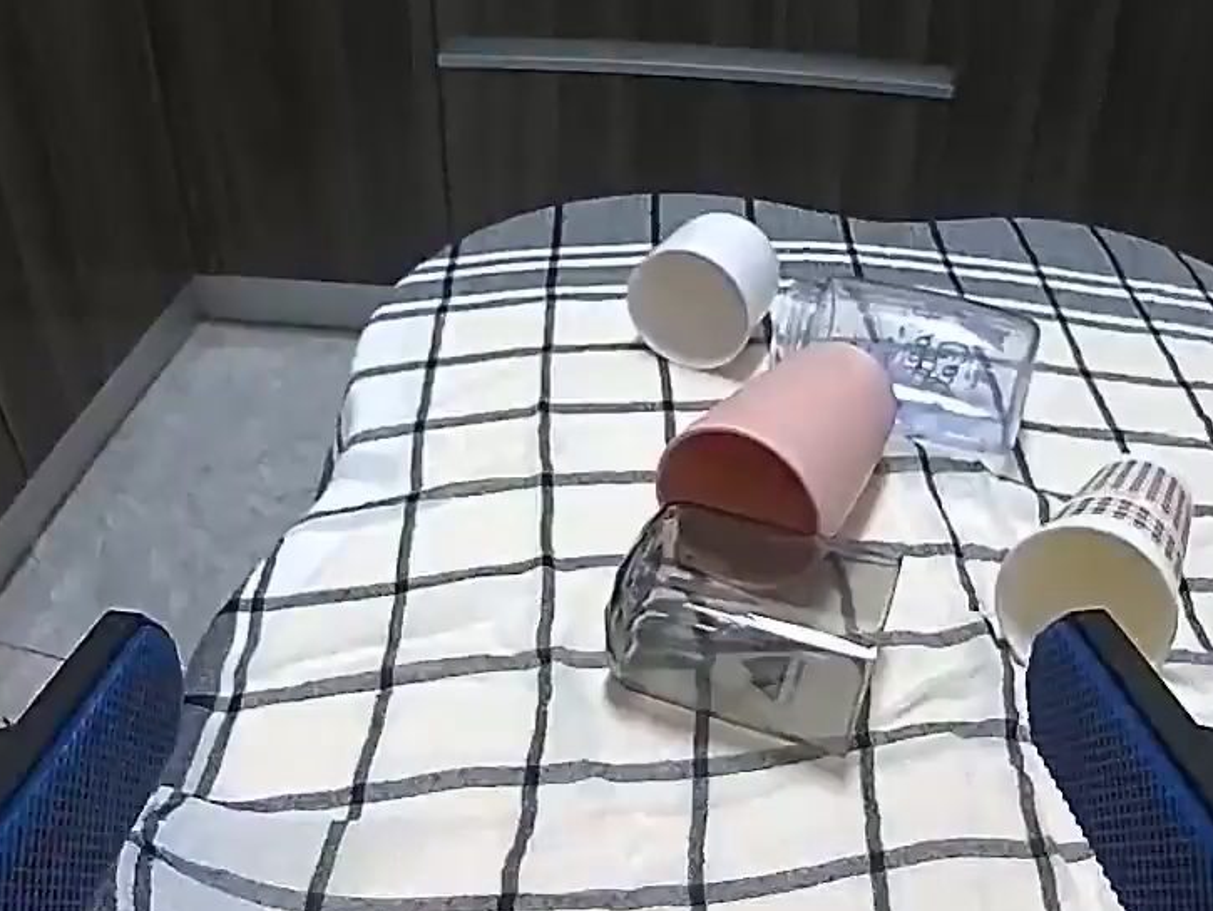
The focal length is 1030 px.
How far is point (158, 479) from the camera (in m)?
1.176
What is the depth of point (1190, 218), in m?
1.122
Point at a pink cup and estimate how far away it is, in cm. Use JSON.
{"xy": [777, 441], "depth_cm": 37.9}
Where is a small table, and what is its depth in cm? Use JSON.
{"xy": [506, 531], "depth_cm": 43.8}
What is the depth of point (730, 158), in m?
1.185
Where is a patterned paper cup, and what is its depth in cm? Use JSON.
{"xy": [1098, 558], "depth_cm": 33.9}
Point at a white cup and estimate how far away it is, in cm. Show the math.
Pixel: (705, 290)
Endpoints: (659, 354), (752, 223)
Size in pixels = sqrt((752 - 659)**2 + (354 - 223)**2) = 161 px
True size ~ 8.5 cm
Distance = focal length * true size / size in pixels = 1030 * 8.5 / 161 = 54.4 cm
